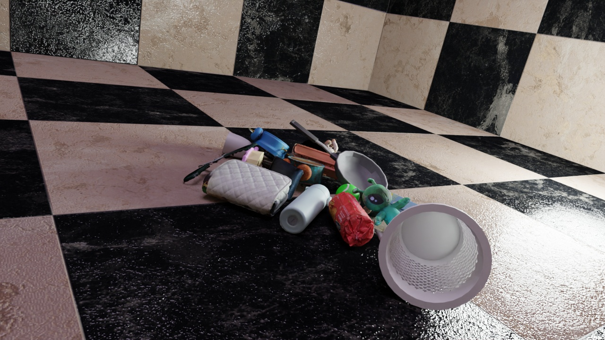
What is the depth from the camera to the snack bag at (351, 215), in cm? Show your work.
Edge pixels: (337, 193), (363, 245)
True size parallel to the image plane: about 13.6 cm
Size in the image = sqrt((363 - 337)^2 + (245 - 193)^2) = 58 px
Focal length: about 430 px
Distance = focal length * true size / size in the image = 430 * 13.6 / 58 = 100.8 cm
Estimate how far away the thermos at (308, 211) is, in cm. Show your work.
Edge pixels: (283, 229), (326, 187)
True size parallel to the image plane: about 14.6 cm
Size in the image = sqrt((326 - 283)^2 + (229 - 187)^2) = 60 px
Distance = focal length * true size / size in the image = 430 * 14.6 / 60 = 104.6 cm
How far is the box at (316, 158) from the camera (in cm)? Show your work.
Edge pixels: (293, 147), (337, 177)
True size parallel to the image plane: about 16.7 cm
Size in the image = sqrt((337 - 293)^2 + (177 - 147)^2) = 53 px
Distance = focal length * true size / size in the image = 430 * 16.7 / 53 = 135.5 cm
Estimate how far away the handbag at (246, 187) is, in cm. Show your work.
Edge pixels: (210, 172), (287, 199)
True size parallel to the image plane: about 20.2 cm
Size in the image = sqrt((287 - 210)^2 + (199 - 172)^2) = 82 px
Distance = focal length * true size / size in the image = 430 * 20.2 / 82 = 105.9 cm
